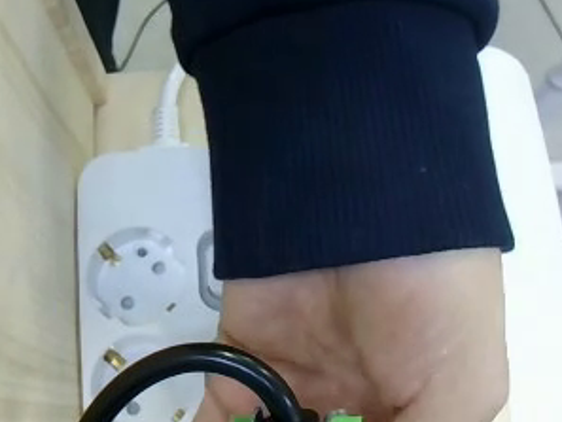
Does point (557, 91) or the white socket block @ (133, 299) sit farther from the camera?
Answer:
point (557, 91)
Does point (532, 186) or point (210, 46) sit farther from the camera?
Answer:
point (532, 186)
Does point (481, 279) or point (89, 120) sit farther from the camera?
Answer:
point (89, 120)
